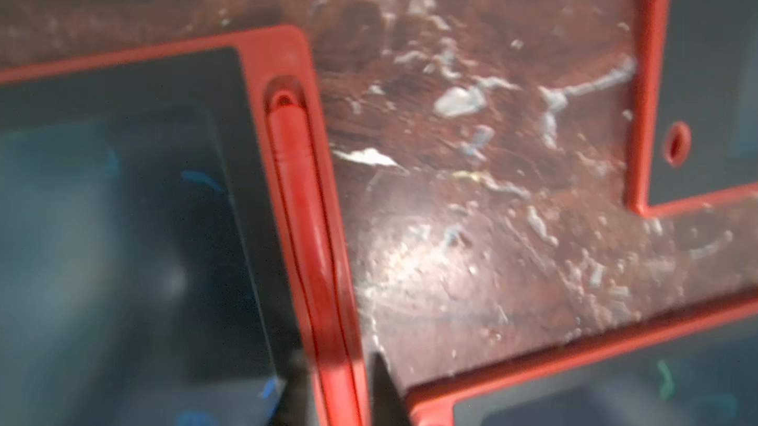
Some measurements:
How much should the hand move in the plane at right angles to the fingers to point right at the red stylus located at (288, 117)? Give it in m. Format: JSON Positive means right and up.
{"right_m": -0.011, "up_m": 0.061}
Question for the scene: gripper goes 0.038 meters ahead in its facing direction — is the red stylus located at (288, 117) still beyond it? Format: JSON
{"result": false}
